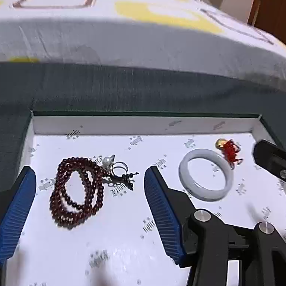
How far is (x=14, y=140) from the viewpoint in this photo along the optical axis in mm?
243

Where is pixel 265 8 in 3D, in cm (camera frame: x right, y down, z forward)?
(129.8, -121.3, 173.7)

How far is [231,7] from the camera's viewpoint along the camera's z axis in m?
1.738

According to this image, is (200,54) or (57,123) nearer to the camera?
(57,123)

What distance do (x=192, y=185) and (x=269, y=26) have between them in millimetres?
2398

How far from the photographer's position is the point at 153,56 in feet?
1.489

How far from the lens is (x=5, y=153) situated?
0.226 m

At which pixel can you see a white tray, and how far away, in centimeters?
(127, 124), 27.6 centimeters

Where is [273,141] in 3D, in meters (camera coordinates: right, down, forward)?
(0.196, 0.004, 0.302)

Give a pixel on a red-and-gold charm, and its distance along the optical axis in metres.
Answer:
(228, 149), 0.293 metres

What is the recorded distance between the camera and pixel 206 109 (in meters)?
0.390

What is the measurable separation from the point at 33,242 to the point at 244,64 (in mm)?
546

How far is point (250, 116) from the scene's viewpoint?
0.324 metres

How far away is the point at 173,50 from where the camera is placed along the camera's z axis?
456mm

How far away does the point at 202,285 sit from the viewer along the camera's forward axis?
55mm

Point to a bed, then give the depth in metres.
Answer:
[75, 30], 0.402 metres

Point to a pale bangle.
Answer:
(206, 173)

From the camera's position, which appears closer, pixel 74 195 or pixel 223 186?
pixel 74 195

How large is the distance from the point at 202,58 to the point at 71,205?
1.361 feet

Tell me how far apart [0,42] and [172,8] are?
478 mm
